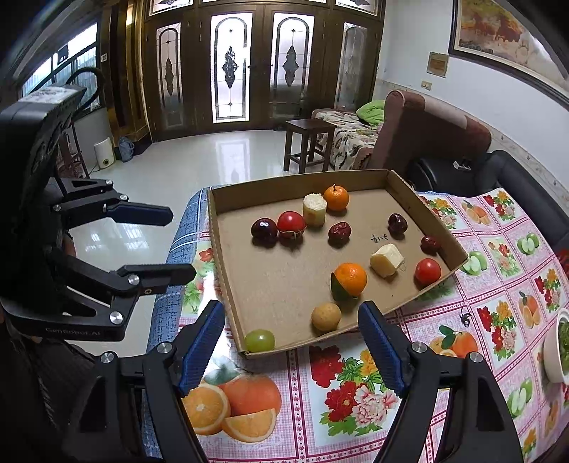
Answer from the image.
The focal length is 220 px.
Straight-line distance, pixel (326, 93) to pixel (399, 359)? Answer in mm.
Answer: 3287 mm.
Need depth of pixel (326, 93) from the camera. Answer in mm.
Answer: 2504 mm.
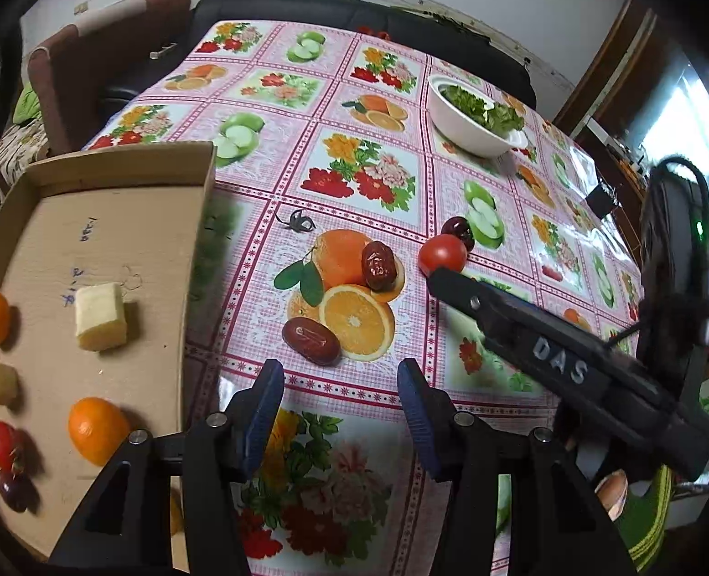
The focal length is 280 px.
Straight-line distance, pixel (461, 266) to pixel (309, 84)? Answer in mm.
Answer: 292 mm.
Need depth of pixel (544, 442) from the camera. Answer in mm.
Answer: 61 mm.
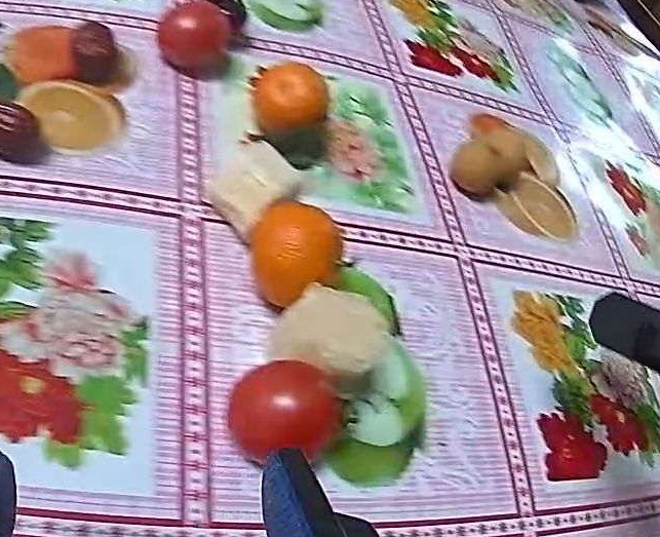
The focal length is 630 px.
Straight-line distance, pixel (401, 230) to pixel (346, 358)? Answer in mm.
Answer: 101 mm.
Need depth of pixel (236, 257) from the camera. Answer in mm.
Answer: 229 mm.
